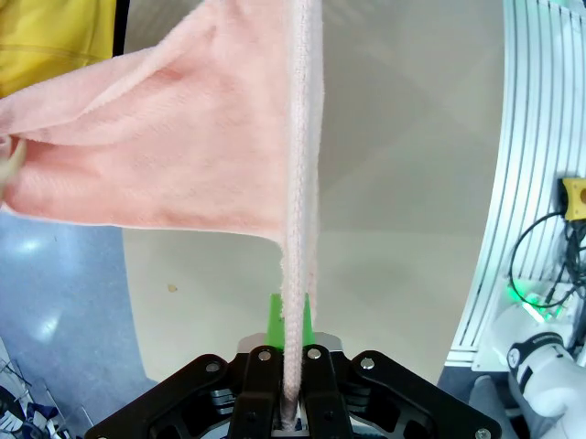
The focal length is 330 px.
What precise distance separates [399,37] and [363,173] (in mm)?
202

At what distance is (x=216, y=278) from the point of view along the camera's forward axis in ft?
1.77

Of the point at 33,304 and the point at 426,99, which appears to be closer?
the point at 426,99

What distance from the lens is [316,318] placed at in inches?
20.78

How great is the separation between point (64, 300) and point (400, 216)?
2.27 metres

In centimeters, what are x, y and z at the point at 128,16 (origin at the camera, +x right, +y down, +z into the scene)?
(-28.0, -35.6, 44.1)

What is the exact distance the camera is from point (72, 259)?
1730mm

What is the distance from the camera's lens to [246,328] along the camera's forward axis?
1.828 ft

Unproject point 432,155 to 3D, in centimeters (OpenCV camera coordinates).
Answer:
(19.4, -9.7, 42.7)

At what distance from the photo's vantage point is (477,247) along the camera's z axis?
44.9cm

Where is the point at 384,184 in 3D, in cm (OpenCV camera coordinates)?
(12.8, -5.7, 45.0)

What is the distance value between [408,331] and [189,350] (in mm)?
411

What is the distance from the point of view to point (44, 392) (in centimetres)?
232.0

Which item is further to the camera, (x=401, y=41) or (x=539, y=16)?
(x=539, y=16)

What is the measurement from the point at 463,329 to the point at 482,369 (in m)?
0.13

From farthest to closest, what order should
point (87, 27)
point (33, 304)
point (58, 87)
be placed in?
point (33, 304), point (87, 27), point (58, 87)

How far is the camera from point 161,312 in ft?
1.91

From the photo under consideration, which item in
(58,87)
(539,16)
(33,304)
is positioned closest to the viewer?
(58,87)

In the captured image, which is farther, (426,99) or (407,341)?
(407,341)

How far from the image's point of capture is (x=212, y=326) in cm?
56.9

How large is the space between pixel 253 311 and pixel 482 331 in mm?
507

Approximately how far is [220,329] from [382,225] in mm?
335

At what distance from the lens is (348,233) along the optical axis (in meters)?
0.48
